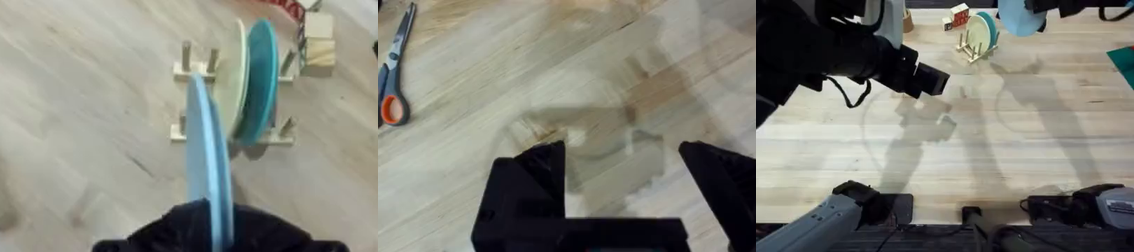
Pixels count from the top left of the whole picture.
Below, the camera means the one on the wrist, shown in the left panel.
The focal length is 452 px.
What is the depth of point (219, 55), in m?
0.46
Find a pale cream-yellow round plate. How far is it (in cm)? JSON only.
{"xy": [242, 77], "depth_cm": 37.3}
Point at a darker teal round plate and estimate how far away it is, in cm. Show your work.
Location: (266, 63)
Edge pixels: (251, 145), (268, 21)
Apparent size = √((268 - 251)² + (145 - 21)²) = 125 px
Physical size ≈ 10.5 cm
Distance = focal length · physical size / apparent size = 452 · 10.5 / 125 = 38.0 cm
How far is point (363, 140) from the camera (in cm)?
48.6
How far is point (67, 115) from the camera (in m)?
0.47
